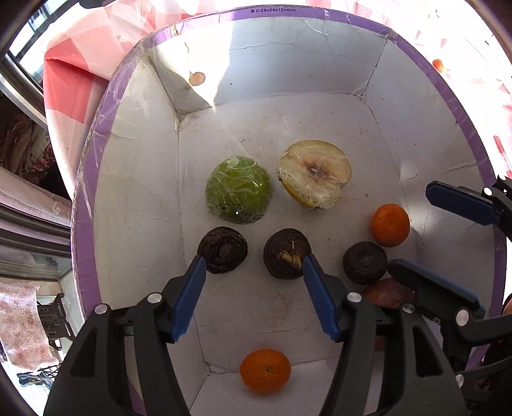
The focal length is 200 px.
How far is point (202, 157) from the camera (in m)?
0.20
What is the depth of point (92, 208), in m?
0.08
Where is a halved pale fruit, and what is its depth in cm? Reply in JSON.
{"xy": [313, 172], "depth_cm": 15.5}
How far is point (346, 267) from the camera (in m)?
0.15
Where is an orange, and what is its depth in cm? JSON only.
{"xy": [265, 370], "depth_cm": 11.9}
